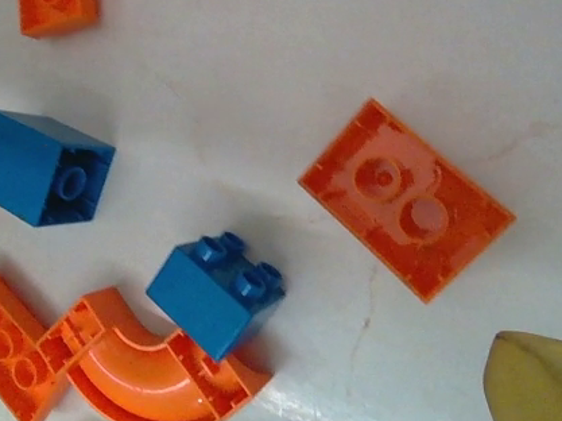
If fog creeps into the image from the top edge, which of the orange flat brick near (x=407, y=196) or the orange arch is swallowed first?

the orange flat brick

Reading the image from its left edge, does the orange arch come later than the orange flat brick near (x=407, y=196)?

no

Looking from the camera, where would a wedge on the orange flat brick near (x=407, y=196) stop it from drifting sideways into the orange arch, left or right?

left

